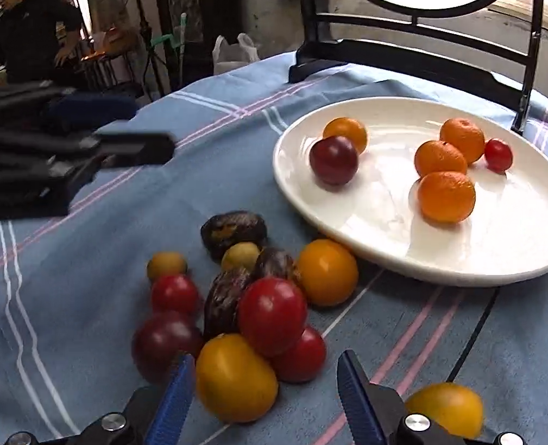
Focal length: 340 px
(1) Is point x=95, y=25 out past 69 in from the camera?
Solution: yes
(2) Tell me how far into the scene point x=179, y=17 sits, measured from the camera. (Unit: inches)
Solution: 60.0 in
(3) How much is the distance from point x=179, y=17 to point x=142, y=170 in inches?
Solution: 65.0 in
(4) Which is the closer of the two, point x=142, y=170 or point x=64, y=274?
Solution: point x=64, y=274
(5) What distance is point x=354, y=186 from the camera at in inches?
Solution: 10.2 in
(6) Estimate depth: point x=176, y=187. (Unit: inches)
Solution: 11.5 in
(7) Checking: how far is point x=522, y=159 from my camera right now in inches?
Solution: 10.1 in
